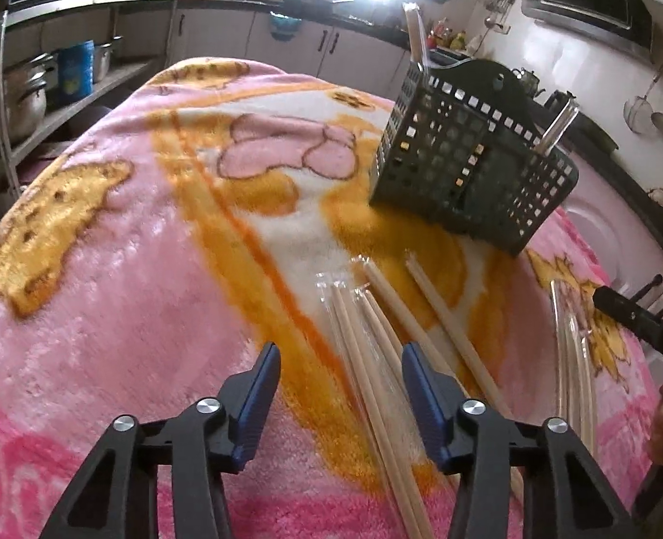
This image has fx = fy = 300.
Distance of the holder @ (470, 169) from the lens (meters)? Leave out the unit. 0.214
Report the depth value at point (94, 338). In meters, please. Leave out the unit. 0.106
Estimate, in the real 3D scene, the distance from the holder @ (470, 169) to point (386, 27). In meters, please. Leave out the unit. 1.864
